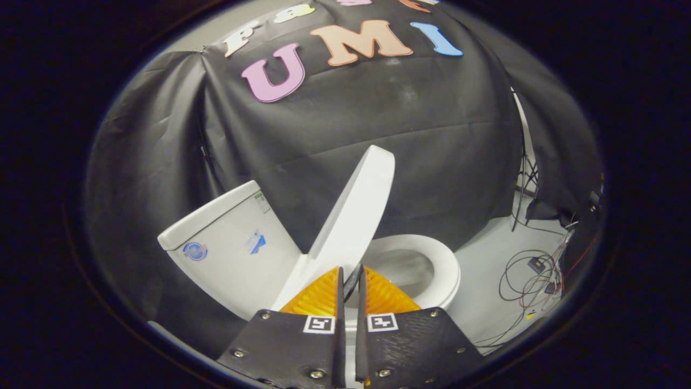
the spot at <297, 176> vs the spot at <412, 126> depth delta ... 16 cm
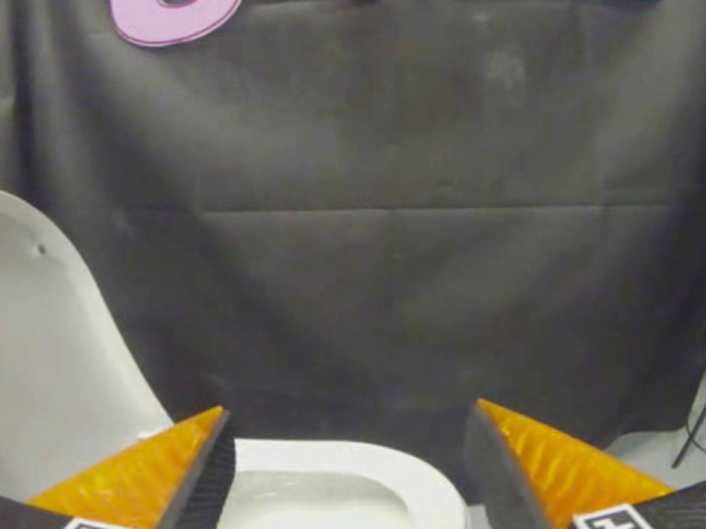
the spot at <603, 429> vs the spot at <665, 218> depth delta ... 14 cm
